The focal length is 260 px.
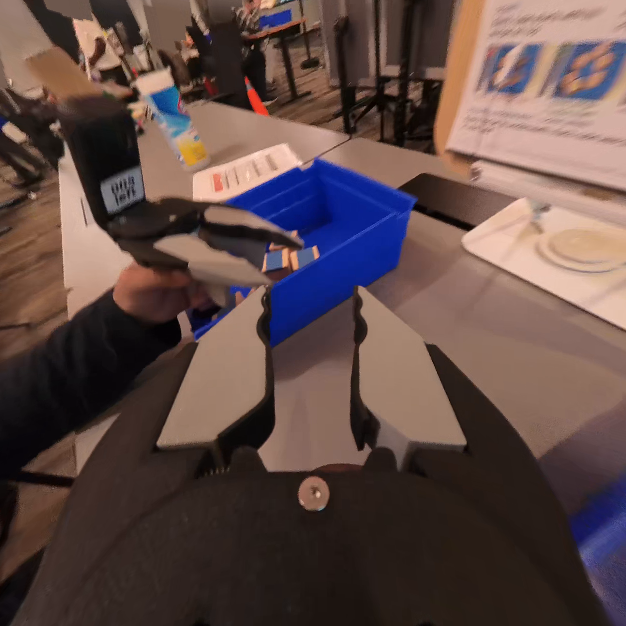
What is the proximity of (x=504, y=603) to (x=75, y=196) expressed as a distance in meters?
1.223

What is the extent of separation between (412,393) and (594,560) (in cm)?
20.3

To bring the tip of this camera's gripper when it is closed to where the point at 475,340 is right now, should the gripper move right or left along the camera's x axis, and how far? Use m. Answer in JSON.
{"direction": "right", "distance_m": 0.180}

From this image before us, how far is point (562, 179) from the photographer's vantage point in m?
0.230

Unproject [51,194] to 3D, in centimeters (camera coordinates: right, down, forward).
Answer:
(-349.0, -157.4, 349.8)

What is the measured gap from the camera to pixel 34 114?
8.141ft

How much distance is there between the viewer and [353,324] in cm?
33.4

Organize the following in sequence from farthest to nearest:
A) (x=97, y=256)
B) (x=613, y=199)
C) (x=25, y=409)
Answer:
(x=97, y=256)
(x=25, y=409)
(x=613, y=199)

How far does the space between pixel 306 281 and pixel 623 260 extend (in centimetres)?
36.9

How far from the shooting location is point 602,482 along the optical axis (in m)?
0.199

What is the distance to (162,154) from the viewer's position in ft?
3.130

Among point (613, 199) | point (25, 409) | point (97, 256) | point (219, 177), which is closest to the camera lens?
point (613, 199)

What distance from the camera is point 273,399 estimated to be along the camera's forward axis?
77 millimetres

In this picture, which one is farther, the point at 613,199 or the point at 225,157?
the point at 225,157

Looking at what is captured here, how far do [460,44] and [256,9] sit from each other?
181.72 inches

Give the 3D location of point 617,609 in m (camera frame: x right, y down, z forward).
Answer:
(0.188, 0.183, 0.162)

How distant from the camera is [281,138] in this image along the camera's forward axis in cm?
80.5

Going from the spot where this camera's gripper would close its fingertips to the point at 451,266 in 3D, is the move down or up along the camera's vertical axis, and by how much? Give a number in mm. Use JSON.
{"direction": "up", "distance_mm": 49}

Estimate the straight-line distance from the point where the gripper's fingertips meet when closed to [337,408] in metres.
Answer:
0.168

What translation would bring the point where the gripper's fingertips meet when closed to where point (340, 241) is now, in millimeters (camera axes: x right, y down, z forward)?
(45, -104, 283)

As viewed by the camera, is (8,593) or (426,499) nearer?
(426,499)

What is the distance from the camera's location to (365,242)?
11.49 inches

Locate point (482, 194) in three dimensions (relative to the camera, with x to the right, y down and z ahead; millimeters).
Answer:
(287, -200, 444)

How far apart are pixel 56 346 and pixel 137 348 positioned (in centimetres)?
7.8

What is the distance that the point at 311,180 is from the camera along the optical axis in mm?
435

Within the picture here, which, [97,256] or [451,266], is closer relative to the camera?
[451,266]

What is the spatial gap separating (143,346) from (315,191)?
0.348 m
